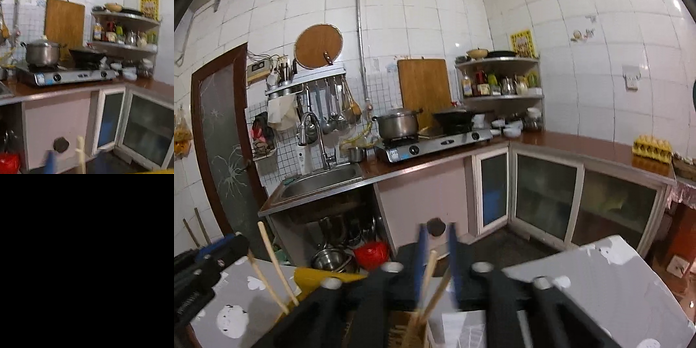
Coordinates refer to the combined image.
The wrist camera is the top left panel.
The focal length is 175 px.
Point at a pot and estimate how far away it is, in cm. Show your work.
Pixel: (44, 54)
Endpoints: (25, 53), (60, 53)
Apparent span = 60 - 25 = 35 px
Actual span: about 23.4 cm
Depth = focal length * actual span / apparent span = 175 * 23.4 / 35 = 117.0 cm
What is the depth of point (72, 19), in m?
1.490
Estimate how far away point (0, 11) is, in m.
1.064
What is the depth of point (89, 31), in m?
1.693
